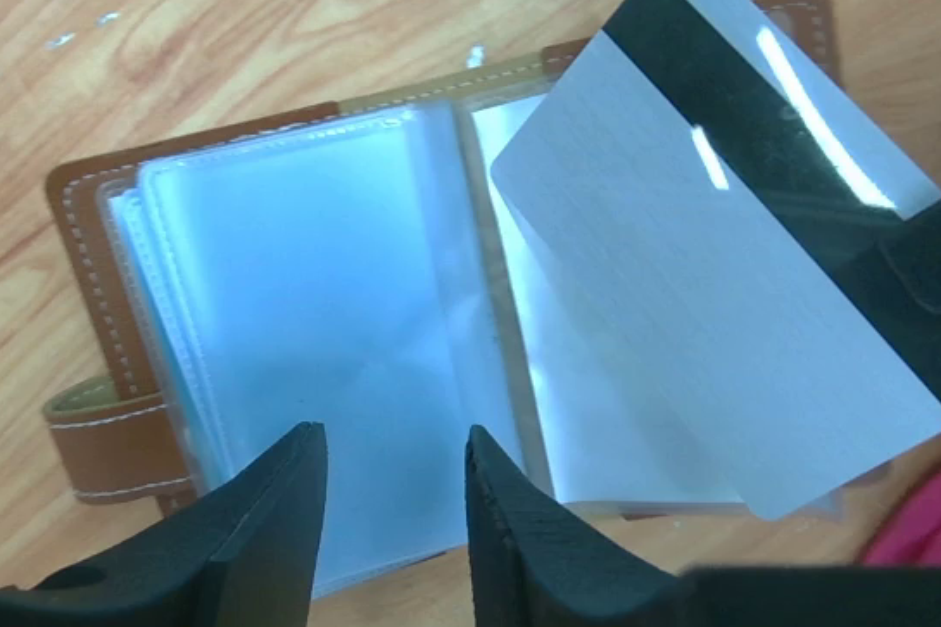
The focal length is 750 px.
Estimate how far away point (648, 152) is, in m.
0.128
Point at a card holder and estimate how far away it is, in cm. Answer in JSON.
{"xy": [126, 451], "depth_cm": 15.9}
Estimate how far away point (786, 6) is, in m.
0.152
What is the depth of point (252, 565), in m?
0.090
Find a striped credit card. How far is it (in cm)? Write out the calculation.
Pixel: (707, 185)
Endpoints: (562, 77), (923, 439)
Size in pixels = sqrt((923 - 562)^2 + (439 - 77)^2) = 511 px
True size ≈ 8.2 cm
Distance = focal length * true size / size in pixels = 750 * 8.2 / 511 = 12.0 cm
